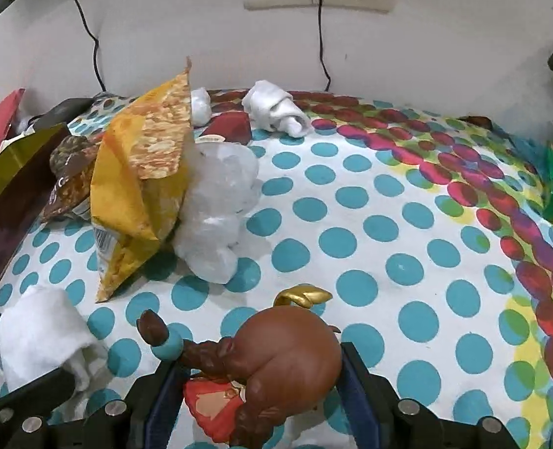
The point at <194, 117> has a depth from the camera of 30 cm.
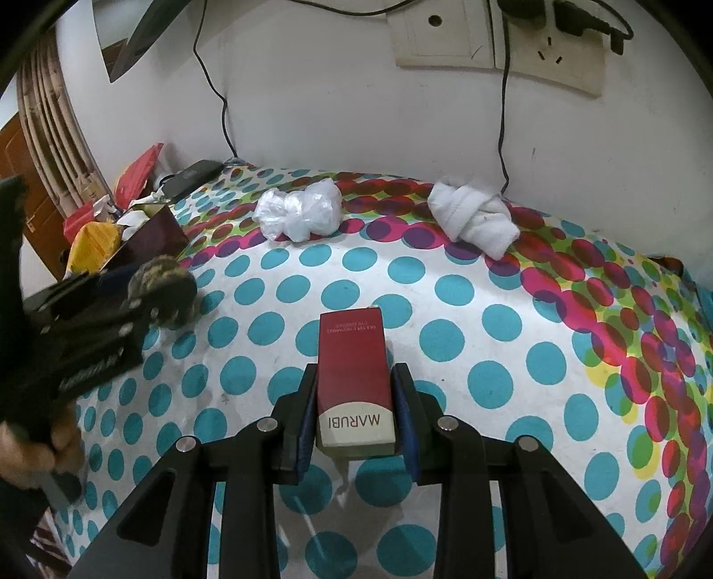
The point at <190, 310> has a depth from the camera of 17 cm.
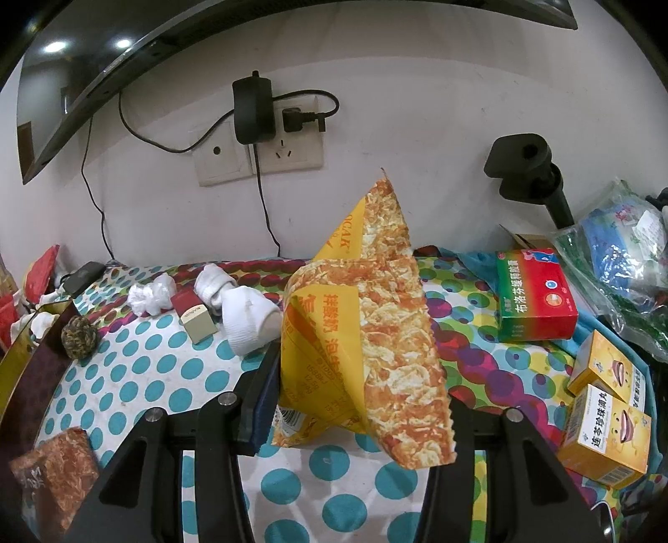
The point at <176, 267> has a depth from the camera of 36 cm.
